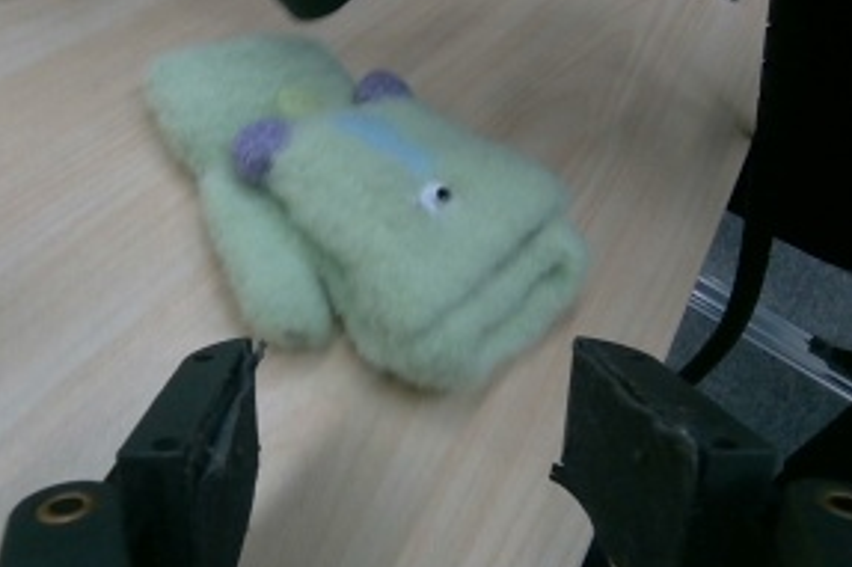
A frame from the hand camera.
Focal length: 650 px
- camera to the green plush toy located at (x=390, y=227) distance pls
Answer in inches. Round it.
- 5 in
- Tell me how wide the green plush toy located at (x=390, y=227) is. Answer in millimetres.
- 114 mm
